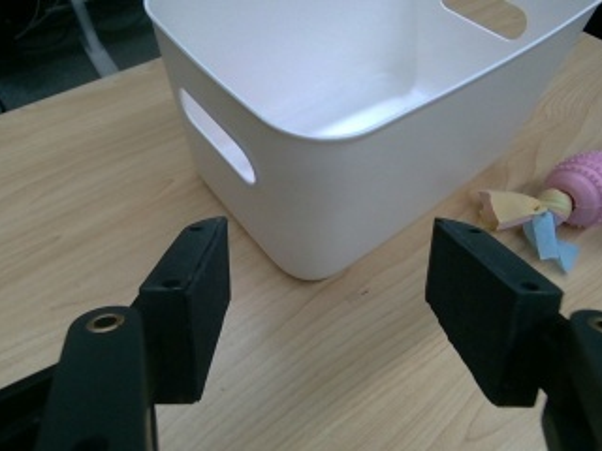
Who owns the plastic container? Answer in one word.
Unknown
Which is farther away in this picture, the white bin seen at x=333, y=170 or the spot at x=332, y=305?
The spot at x=332, y=305, I'd say.
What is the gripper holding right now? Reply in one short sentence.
The gripper isn't holding anything; its jaws are open and empty.
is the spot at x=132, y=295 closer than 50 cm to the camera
yes
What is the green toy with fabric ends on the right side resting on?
The toy on the right is pink, not green, and it rests on a light wood-look surface.
